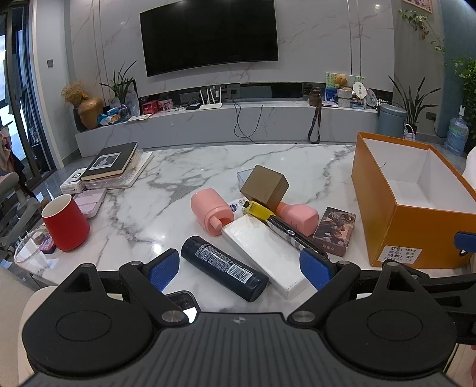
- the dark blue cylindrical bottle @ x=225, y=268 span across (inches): 1.5
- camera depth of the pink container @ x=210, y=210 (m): 0.353
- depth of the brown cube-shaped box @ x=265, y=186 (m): 0.367
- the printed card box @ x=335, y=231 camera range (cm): 32.6
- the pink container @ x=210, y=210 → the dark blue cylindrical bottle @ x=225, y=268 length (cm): 10.7
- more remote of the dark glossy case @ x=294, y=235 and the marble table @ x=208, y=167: marble table
